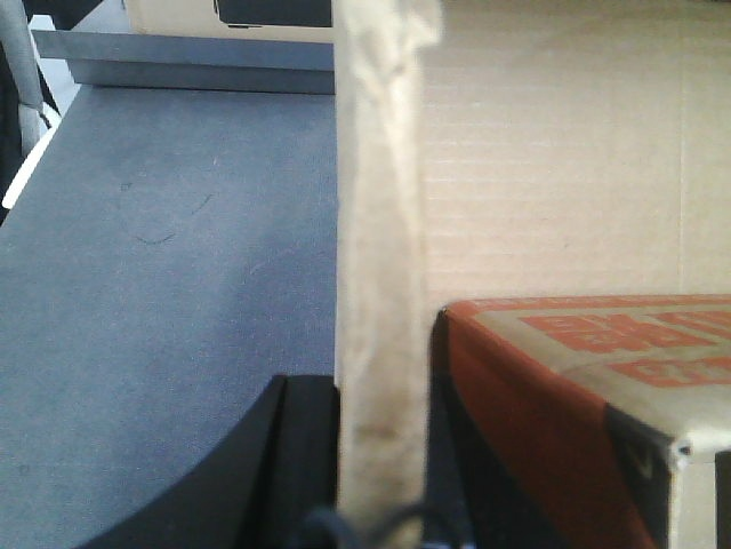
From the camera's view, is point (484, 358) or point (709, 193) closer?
point (484, 358)

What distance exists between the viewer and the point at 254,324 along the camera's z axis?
1.859 ft

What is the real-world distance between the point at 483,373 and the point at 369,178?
0.112 metres

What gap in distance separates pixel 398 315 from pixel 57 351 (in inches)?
21.29

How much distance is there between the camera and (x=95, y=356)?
53.0 centimetres

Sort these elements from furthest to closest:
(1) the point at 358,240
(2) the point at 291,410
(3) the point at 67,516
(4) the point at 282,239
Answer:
(4) the point at 282,239 → (3) the point at 67,516 → (2) the point at 291,410 → (1) the point at 358,240

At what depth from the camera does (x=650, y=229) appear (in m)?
0.272

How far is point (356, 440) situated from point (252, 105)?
0.780 m

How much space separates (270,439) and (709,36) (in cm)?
28.9

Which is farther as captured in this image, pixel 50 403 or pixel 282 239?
pixel 282 239

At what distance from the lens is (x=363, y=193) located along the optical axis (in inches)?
3.16

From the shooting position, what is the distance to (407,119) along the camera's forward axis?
80mm

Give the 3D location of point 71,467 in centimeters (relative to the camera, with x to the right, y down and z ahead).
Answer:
(-22.9, 17.6, 46.3)

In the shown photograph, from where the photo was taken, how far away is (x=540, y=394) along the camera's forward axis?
0.139m

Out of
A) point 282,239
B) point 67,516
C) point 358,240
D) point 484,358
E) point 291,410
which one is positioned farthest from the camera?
point 282,239

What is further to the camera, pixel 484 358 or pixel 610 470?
pixel 484 358

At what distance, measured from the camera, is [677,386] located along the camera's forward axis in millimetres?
119

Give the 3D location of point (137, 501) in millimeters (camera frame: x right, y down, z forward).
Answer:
(-167, 196, 444)

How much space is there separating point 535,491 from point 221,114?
0.734 metres

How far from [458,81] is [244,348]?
0.372 meters

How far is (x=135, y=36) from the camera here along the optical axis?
2.545 ft

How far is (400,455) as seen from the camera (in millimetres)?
81

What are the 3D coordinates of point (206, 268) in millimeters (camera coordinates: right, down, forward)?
(-160, 20, 619)
